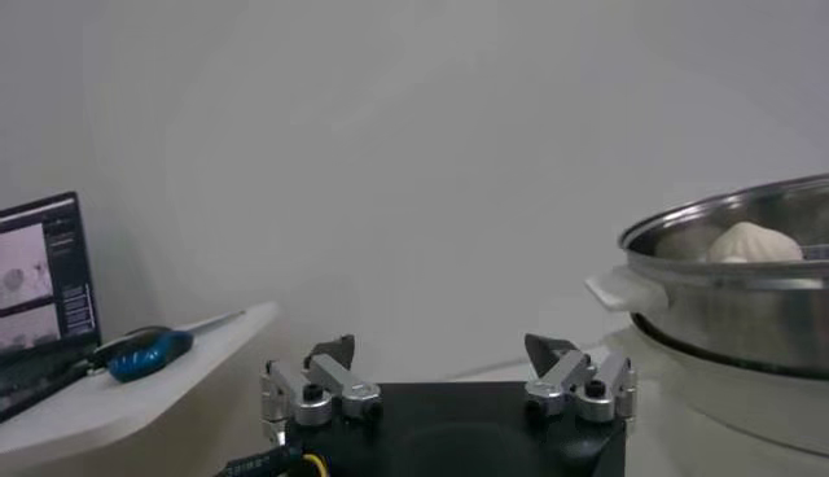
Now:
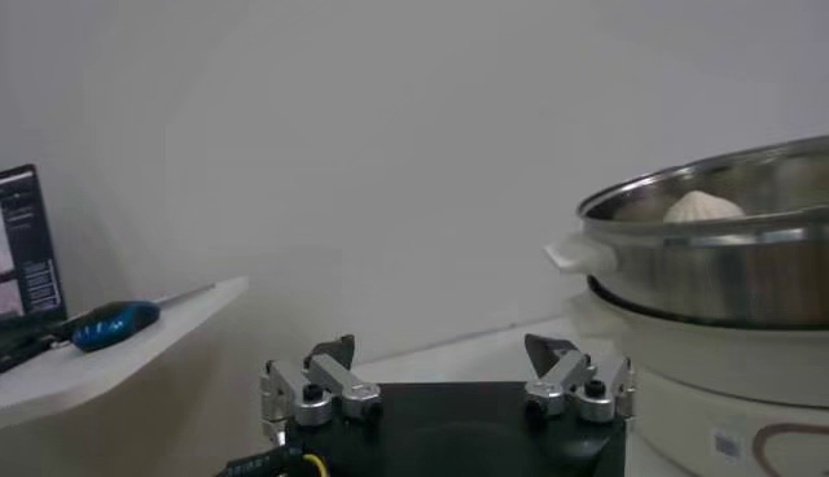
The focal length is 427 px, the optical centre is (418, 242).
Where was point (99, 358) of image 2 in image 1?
[134, 389]
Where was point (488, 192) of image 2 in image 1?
[519, 218]
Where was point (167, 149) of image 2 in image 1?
[201, 176]
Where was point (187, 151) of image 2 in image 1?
[219, 177]
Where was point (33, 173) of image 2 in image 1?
[74, 200]
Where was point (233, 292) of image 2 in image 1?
[264, 319]
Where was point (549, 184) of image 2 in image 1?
[582, 210]
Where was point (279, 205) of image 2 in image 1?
[308, 231]
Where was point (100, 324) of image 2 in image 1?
[136, 354]
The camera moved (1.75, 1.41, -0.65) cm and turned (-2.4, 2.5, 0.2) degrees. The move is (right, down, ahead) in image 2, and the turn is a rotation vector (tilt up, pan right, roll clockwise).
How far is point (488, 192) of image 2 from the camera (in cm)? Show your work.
In image 1: (519, 218)
Lens distortion: small
With the camera's turn undone = (519, 218) rotated by (2.4, -2.5, -0.2) degrees = (500, 200)
Parallax in x = 500 - 488 = 12 px
Pixels from centre = 500 - 418 = 82 px
Depth = (focal length * move right - pixels from centre * move ahead) / parallax = (427 * 1.75 - 82 * (-0.65)) / 12 = (747.25 - (-53.3)) / 12 = 800.55 / 12 = 66.7 cm
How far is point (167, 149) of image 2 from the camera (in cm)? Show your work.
In image 1: (201, 176)
Lens distortion: small
With the camera's turn undone = (201, 176) rotated by (2.4, -2.5, -0.2) degrees = (175, 157)
Parallax in x = 175 - 167 = 8 px, too small to triangulate
Depth by eye ≈ 68.9 cm
